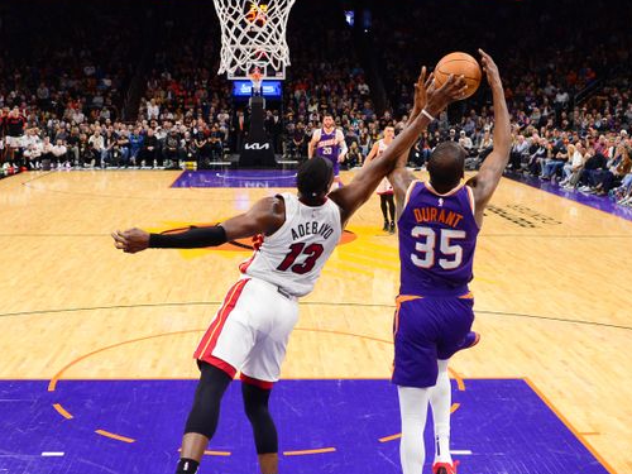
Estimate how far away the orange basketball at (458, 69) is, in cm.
535.5
